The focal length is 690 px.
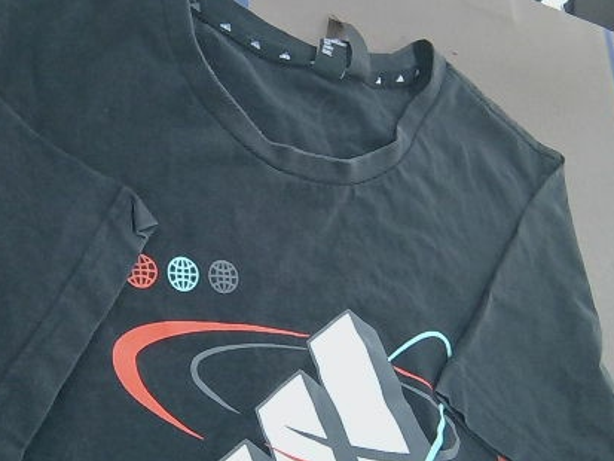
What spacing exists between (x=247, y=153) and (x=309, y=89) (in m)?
0.074

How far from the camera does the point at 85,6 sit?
0.358 meters

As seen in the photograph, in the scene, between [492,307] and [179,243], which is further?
[492,307]

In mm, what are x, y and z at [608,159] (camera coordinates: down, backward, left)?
(-59, -617, -255)

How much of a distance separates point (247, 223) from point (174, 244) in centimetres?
4.6

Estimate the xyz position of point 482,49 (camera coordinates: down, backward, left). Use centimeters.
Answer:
(-13.9, -55.6, -13.4)

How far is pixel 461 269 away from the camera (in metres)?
0.463

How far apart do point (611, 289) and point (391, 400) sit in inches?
10.06

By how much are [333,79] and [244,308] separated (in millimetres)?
166

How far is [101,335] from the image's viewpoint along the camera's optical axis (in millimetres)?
312

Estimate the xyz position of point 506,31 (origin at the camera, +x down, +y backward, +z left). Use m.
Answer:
(-0.159, -0.582, -0.159)

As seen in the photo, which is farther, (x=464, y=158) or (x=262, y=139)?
(x=464, y=158)

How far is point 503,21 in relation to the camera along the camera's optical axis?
58.4cm

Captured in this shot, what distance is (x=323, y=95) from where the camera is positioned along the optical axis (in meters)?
0.440

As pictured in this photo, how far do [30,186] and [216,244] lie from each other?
98 mm

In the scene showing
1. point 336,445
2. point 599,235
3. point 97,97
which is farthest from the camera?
point 599,235

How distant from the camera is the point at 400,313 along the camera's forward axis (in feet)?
1.384

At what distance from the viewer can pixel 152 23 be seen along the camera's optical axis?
0.370 metres

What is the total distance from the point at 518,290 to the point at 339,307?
15.2 cm

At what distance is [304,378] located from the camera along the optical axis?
0.369 meters

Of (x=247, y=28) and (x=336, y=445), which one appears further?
(x=247, y=28)

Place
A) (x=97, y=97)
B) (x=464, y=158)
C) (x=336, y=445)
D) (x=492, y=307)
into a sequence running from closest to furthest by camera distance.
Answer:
(x=97, y=97) < (x=336, y=445) < (x=492, y=307) < (x=464, y=158)

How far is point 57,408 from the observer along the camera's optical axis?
11.39 inches
